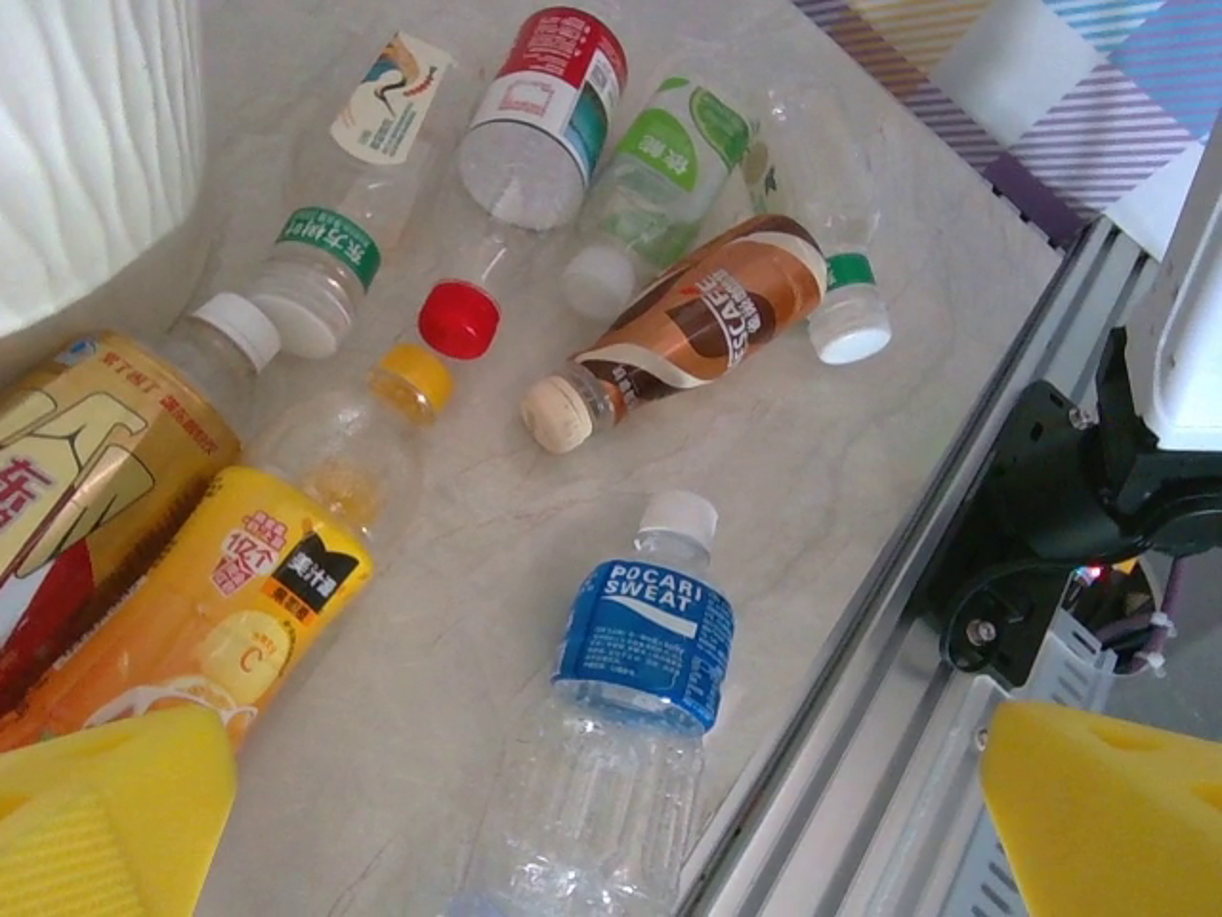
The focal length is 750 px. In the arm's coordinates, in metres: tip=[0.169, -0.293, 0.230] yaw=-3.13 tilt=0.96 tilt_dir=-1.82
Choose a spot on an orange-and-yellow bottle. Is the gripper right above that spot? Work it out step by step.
Orange-and-yellow bottle: pixel (264, 564)
Going straight down, the gripper lands at: (405, 799)
Offset right in the image ≈ -0.056 m
Offset up in the image ≈ 0.064 m
Image right, in the arm's axes = (cos(yaw), sin(yaw)) = (cos(-3.13), sin(-3.13)) = (-1.000, -0.012)
Image up, in the arm's axes = (-sin(yaw), cos(yaw)) = (0.012, -1.000)
Move = offset right × image right + offset up × image up = -0.056 × (-1.000, -0.012) + 0.064 × (0.012, -1.000) = (0.057, -0.063) m
Goal = tip + move = (0.169, -0.293) + (0.057, -0.063) = (0.226, -0.356) m
Distance to move = √(0.057² + (-0.063)²) = 0.085 m
Lined up (within 0.02 m)? 0.085 ≥ 0.02, so no
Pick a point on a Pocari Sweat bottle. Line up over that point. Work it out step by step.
Pocari Sweat bottle: pixel (583, 835)
Going straight down, the gripper lands at: (405, 799)
Offset right in the image ≈ 0.058 m
Offset up in the image ≈ -0.013 m
Image right, in the arm's axes = (cos(yaw), sin(yaw)) = (cos(-3.13), sin(-3.13)) = (-1.000, -0.012)
Image up, in the arm's axes = (-sin(yaw), cos(yaw)) = (0.012, -1.000)
Move = offset right × image right + offset up × image up = 0.058 × (-1.000, -0.012) + (-0.013) × (0.012, -1.000) = (-0.058, 0.012) m
Goal = tip + move = (0.169, -0.293) + (-0.058, 0.012) = (0.111, -0.281) m
Distance to move = √((-0.058)² + 0.012²) = 0.059 m
Lined up already (within 0.02 m)? 0.059 ≥ 0.02, so no
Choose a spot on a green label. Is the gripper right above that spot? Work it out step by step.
Green label: pixel (316, 228)
Going straight down, the gripper lands at: (405, 799)
Offset right in the image ≈ -0.063 m
Offset up in the image ≈ 0.202 m
Image right, in the arm's axes = (cos(yaw), sin(yaw)) = (cos(-3.13), sin(-3.13)) = (-1.000, -0.012)
Image up, in the arm's axes = (-sin(yaw), cos(yaw)) = (0.012, -1.000)
Move = offset right × image right + offset up × image up = -0.063 × (-1.000, -0.012) + 0.202 × (0.012, -1.000) = (0.065, -0.201) m
Goal = tip + move = (0.169, -0.293) + (0.065, -0.201) = (0.234, -0.494) m
Distance to move = √(0.065² + (-0.201)²) = 0.211 m
Lined up (within 0.02 m)? 0.211 ≥ 0.02, so no
